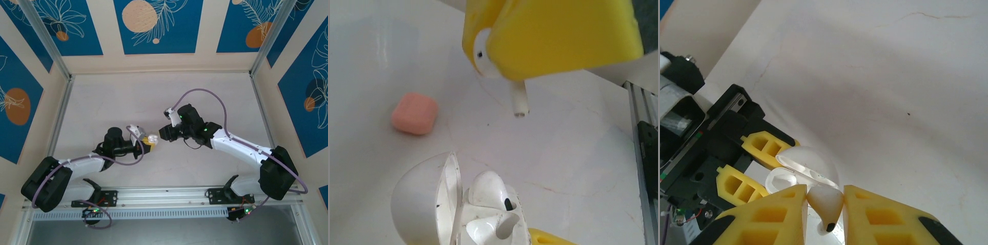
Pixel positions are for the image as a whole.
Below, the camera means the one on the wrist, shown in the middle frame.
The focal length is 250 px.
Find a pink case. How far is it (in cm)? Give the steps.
Location: (416, 113)
Endpoints: (395, 107), (435, 121)
Span in pixels = sqrt((435 - 395)^2 + (121 - 107)^2) = 42 px
Actual span ≈ 4.6 cm
Depth = focal length * actual span / span in pixels = 250 * 4.6 / 42 = 27.4 cm
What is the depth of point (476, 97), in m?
0.371
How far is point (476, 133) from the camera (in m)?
0.314
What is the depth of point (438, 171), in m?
0.069
